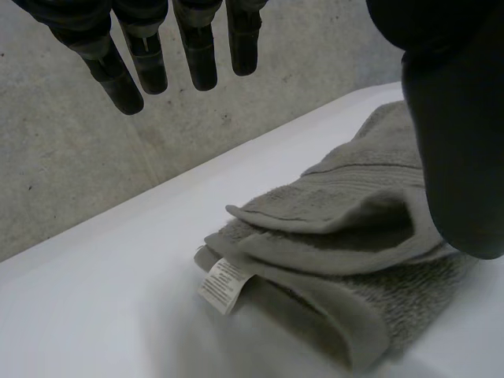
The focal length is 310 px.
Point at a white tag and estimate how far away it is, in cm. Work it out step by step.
Pixel: (224, 286)
Opposite edges: (211, 304), (235, 267)
Size in the image = √((235 − 211)² + (304 − 267)²) = 44 px
Actual size ≈ 3.6 cm
Depth = focal length × actual size ÷ size in the image = 310 × 3.6 ÷ 44 = 25.4 cm
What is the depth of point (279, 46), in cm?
78.0
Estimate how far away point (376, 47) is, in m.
0.949
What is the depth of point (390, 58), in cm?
98.8
